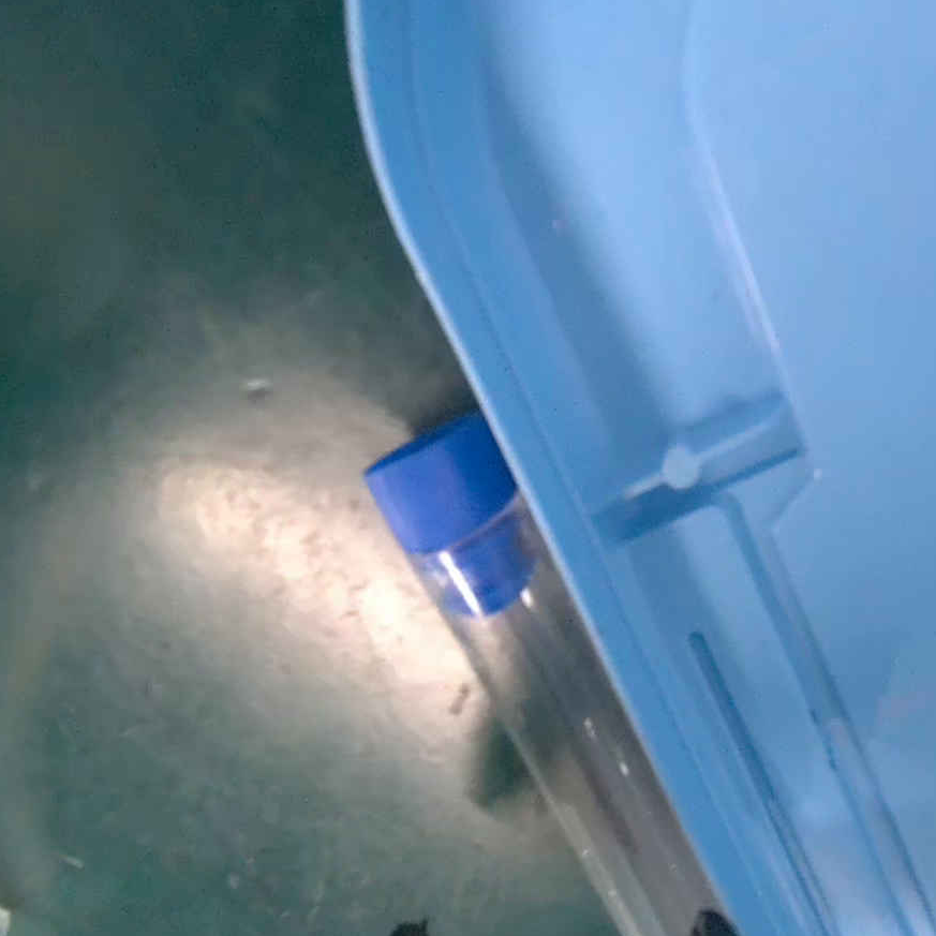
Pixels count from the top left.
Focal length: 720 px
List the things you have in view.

There is a clear tube with a blue cap, a light blue molded plastic object, and a dark green surface under them.

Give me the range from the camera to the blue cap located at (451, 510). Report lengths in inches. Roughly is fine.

3

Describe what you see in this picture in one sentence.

A clear tube with a blue cap lies on a dark green, shiny surface beside a light blue molded plastic object.

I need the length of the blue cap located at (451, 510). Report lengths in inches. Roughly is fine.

1

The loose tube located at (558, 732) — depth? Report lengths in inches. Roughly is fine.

4

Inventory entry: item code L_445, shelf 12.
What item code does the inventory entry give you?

The code is L_445.

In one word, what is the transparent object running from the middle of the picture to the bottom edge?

Tube

